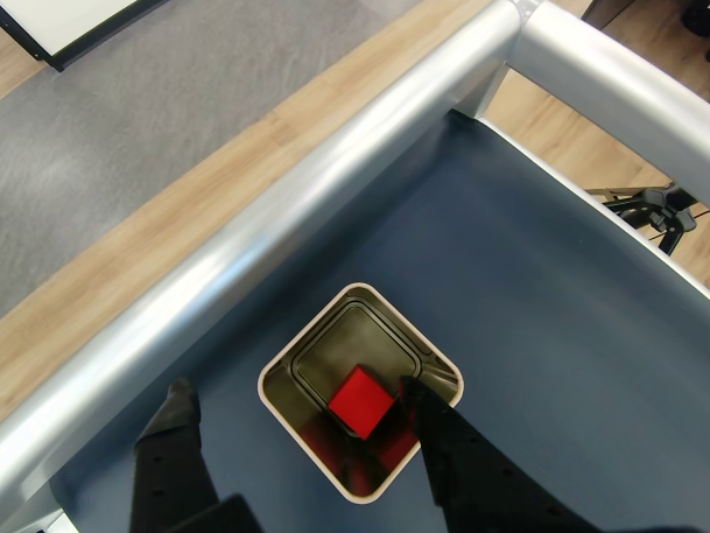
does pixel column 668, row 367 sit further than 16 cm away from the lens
yes

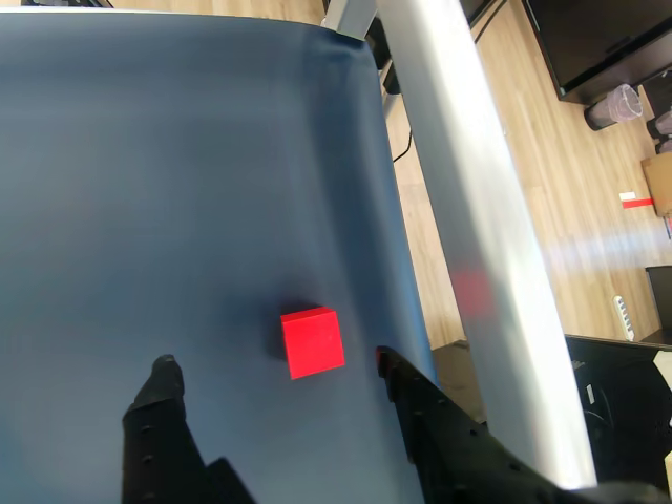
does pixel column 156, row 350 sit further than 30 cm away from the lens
no

